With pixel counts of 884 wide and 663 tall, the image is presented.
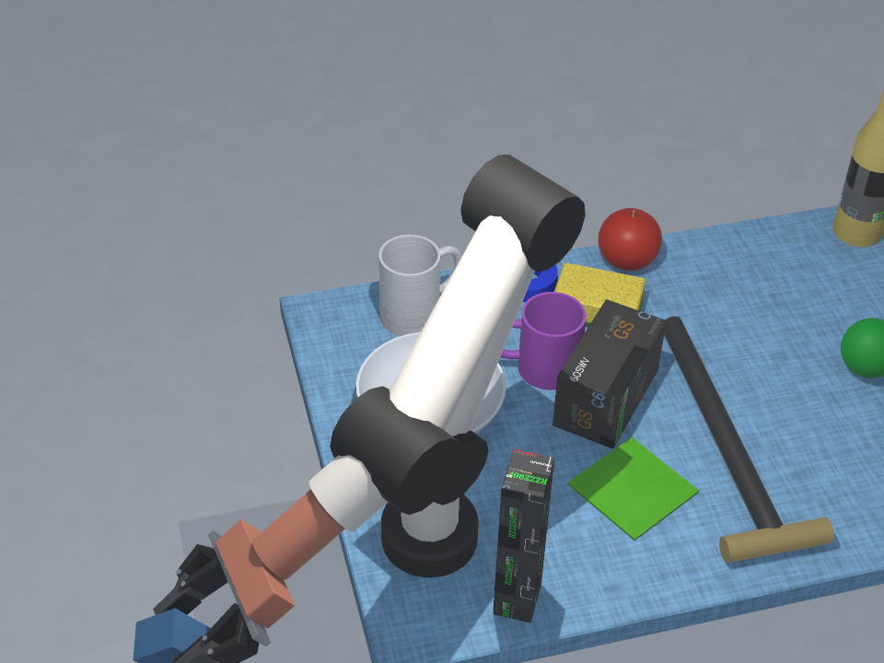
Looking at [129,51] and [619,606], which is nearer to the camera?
[619,606]

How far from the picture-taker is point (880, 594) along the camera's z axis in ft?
8.417

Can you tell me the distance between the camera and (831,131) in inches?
137.22

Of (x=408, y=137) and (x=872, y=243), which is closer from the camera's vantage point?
(x=872, y=243)

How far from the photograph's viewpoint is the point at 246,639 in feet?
3.924

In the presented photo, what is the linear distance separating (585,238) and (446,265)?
31.1 centimetres

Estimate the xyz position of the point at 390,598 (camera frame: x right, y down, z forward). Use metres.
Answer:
(-0.049, 0.257, 1.446)

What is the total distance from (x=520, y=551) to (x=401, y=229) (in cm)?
191.7

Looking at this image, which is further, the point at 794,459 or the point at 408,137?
the point at 408,137

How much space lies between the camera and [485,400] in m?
1.611

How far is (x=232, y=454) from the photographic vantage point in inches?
108.88

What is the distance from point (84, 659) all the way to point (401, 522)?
3.869ft

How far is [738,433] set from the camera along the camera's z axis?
1.602 m

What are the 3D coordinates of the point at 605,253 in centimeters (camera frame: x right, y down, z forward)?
(19.2, -9.1, 175.4)

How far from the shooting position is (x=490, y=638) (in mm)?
1415

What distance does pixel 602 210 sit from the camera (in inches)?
128.83

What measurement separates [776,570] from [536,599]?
0.244 m
